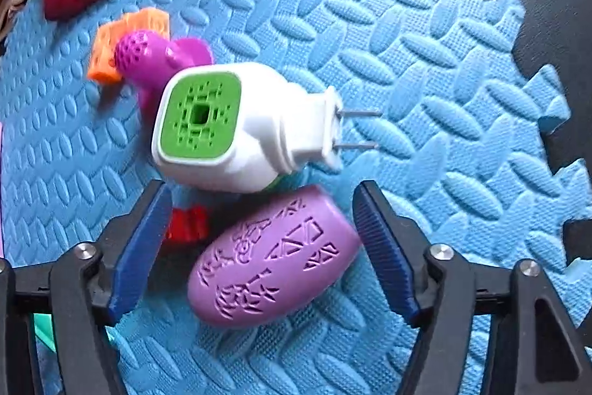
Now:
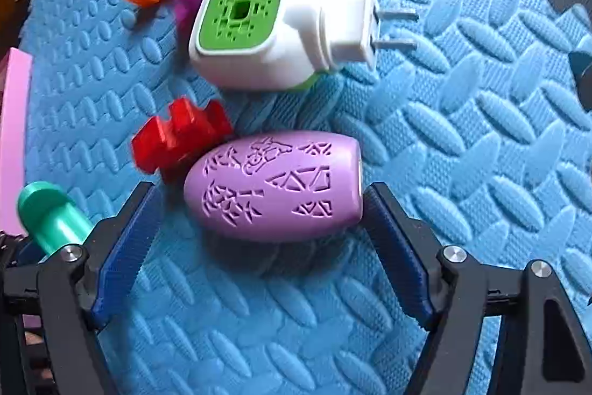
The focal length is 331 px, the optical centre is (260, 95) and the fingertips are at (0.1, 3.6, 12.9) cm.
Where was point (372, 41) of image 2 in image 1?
[334, 145]
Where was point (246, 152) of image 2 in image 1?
[231, 246]
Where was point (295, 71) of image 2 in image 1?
[259, 177]
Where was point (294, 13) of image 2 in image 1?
[253, 122]
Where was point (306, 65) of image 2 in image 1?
[269, 171]
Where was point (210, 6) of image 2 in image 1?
[169, 107]
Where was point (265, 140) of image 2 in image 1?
[241, 227]
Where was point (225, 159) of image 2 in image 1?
[215, 262]
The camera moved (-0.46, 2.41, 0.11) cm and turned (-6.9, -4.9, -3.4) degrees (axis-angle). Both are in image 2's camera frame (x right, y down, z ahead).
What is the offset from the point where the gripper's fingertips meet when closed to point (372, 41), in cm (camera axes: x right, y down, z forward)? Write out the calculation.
Same point in image 1: (334, 145)
Lens distortion: small
With the camera's turn undone = (334, 145) rotated by (6.9, 4.9, 3.4) degrees = (361, 111)
Disparity in y = 111 − 41 = 70 px
Pixels from centre = 111 − 95 = 16 px
Depth = (focal length × move down − pixels from centre × move ahead) / disparity = (331 × 2.41 − 16 × 0.11) / 70 = (797.71 − 1.76) / 70 = 795.95 / 70 = 11.4 cm
Right of the camera = (x − centre x) × depth / focal length = (372 − 260) × 11.4 / 331 = 3.9 cm
Down from the camera = (y − centre y) × depth / focal length = (41 − 95) × 11.4 / 331 = -1.9 cm
Offset = (right, down, depth) − fingertips = (3.9, -1.9, 11.4) − (0.1, 3.6, 12.9) = (3.8, -5.5, -1.5) cm
Is that point where the fingertips would close? no
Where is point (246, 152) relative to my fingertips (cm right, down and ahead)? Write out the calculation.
Same point in image 1: (231, 246)
Lens distortion: too large to triangulate
Depth ≈ 12.2 cm
Right of the camera = (x − centre x) × depth / focal length = (246 − 260) × 12.2 / 331 = -0.5 cm
Down from the camera = (y − centre y) × depth / focal length = (152 − 95) × 12.2 / 331 = 2.1 cm
Offset = (right, down, depth) − fingertips = (-0.5, 2.1, 12.2) − (0.1, 3.6, 12.9) = (-0.6, -1.5, -0.7) cm
Is that point where the fingertips would close? maybe
